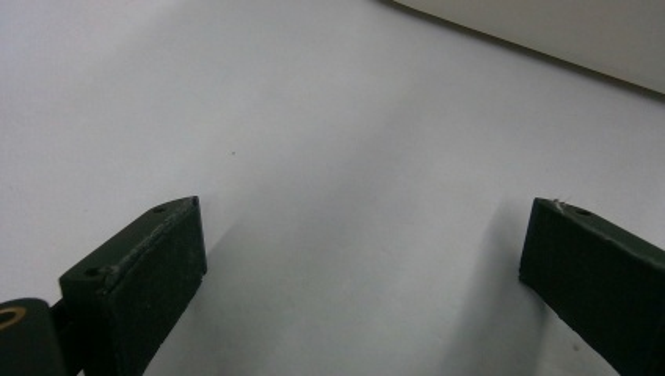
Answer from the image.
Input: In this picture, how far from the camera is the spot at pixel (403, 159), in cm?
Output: 10.3 cm.
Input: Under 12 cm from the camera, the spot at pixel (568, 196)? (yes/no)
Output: Yes.
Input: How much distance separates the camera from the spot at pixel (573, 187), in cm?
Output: 9.8 cm.
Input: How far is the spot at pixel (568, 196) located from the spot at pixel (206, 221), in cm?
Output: 10.4 cm.
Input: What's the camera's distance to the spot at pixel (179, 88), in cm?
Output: 13.3 cm.
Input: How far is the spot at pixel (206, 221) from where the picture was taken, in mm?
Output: 96 mm.
